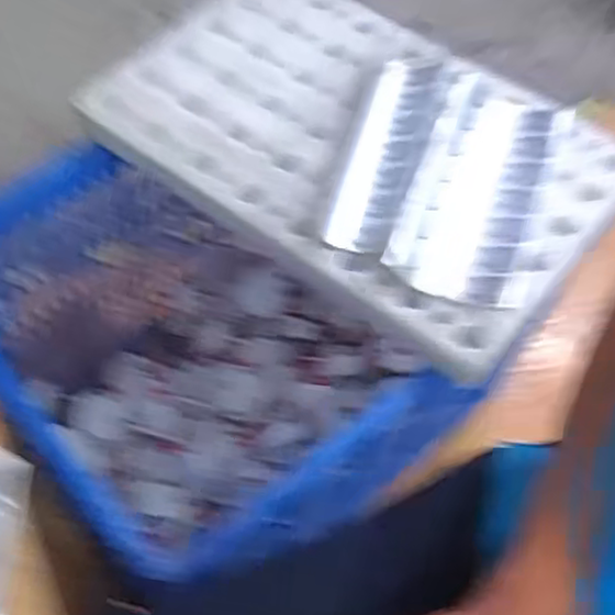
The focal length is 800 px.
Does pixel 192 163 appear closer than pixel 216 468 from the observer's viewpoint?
Yes

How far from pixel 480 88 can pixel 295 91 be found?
225 millimetres

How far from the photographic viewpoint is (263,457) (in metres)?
0.988

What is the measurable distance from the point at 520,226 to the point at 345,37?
0.353m

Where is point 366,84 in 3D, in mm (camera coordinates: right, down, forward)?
(70, -270, 996)

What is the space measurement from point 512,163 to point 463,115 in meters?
0.092

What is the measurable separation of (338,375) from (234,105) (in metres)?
0.383

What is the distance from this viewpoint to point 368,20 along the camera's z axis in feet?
3.479

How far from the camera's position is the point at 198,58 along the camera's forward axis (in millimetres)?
976

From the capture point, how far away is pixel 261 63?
0.995 meters

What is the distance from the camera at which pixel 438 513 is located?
1.553 feet

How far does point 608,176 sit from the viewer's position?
0.923 metres

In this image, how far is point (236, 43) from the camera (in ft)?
3.303

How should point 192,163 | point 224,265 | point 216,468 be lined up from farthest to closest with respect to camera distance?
point 224,265 → point 216,468 → point 192,163

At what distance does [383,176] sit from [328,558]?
513 mm

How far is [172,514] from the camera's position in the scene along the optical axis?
94.4 cm

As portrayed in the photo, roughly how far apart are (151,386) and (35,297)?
0.201 m

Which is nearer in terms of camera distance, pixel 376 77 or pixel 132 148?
pixel 132 148

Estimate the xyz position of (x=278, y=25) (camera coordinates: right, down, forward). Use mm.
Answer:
(-38, -354, 1032)

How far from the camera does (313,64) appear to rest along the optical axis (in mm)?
1002

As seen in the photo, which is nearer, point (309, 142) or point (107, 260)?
point (309, 142)

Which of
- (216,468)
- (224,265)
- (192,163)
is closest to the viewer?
(192,163)

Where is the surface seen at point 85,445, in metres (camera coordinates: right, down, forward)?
(-0.306, 0.189, 1.070)
